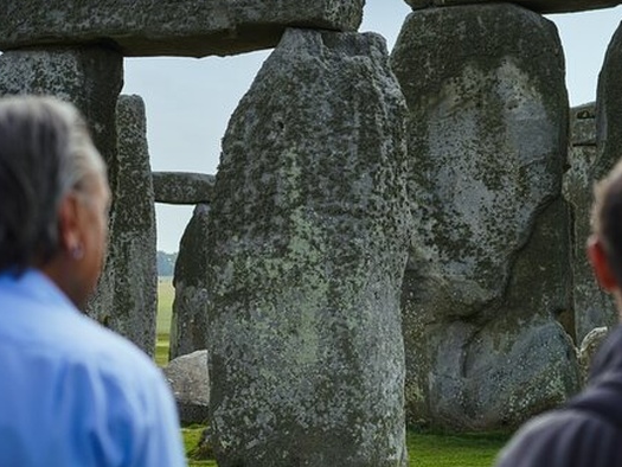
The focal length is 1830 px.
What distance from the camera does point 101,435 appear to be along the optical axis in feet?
7.20

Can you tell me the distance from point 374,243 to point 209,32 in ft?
4.12

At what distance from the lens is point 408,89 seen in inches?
479

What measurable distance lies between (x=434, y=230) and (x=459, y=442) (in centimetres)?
162

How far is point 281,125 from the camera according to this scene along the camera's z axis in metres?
8.01

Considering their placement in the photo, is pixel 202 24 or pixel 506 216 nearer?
pixel 202 24

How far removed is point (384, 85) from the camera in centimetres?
811

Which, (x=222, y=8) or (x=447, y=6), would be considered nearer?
(x=222, y=8)

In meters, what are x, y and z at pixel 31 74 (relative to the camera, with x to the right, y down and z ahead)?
(-1.35, -0.77, 8.89)

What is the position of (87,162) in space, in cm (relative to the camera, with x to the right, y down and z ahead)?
(-29, -9, 235)

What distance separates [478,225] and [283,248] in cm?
423

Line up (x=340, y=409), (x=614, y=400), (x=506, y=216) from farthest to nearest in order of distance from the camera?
(x=506, y=216), (x=340, y=409), (x=614, y=400)

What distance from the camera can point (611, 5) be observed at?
1164cm

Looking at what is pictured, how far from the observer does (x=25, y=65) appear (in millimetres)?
8929

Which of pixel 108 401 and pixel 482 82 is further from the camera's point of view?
pixel 482 82

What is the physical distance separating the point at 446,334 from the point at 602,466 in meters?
9.96

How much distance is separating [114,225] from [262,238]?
351 cm

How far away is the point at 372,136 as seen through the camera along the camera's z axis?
26.1 feet

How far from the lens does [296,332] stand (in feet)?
26.0

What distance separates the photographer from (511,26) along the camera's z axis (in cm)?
1188

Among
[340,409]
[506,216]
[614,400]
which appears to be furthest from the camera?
[506,216]

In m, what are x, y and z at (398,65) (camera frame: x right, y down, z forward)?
(0.58, -1.11, 12.14)

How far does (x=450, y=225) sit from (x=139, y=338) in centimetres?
221
